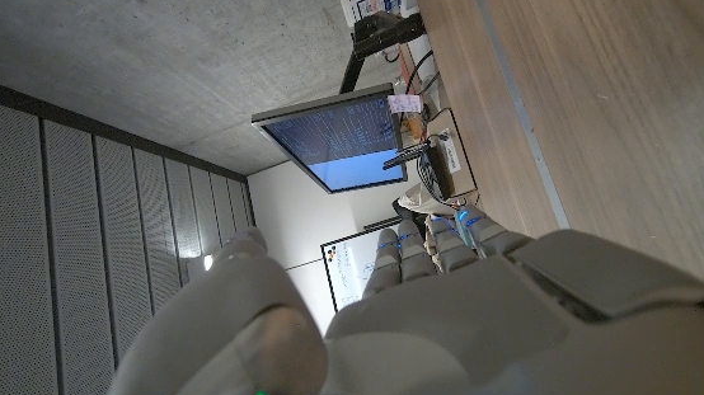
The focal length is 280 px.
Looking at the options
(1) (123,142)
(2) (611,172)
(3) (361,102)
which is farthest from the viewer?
(1) (123,142)

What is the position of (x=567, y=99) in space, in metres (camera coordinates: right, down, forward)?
(0.157, -0.065, 0.201)

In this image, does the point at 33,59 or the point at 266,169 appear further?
the point at 266,169

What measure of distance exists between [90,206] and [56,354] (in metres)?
0.59

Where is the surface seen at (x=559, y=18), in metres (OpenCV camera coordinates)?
(0.141, -0.111, 0.188)

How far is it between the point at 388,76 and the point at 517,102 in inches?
63.61

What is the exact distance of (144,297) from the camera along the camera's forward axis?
1.46 metres

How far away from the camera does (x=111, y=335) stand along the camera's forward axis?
1274 mm

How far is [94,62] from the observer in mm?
1210

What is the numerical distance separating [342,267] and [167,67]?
1467 mm

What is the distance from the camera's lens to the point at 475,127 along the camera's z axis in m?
0.43

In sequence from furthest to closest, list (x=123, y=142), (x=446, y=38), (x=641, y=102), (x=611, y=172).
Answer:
(x=123, y=142) → (x=446, y=38) → (x=611, y=172) → (x=641, y=102)

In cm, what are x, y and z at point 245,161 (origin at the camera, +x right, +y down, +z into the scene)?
(-87.4, -26.6, 238.2)

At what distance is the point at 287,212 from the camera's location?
249.3 centimetres

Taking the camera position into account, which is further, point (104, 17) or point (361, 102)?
point (104, 17)

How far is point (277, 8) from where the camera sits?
1.17 meters

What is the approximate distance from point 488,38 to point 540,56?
10.2cm

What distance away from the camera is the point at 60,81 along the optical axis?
1253mm

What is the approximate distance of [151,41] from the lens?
3.857 feet

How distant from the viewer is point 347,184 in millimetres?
1122

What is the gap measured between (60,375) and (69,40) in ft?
3.77

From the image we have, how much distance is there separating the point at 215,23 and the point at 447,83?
3.482 ft

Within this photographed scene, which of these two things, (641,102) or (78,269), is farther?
(78,269)
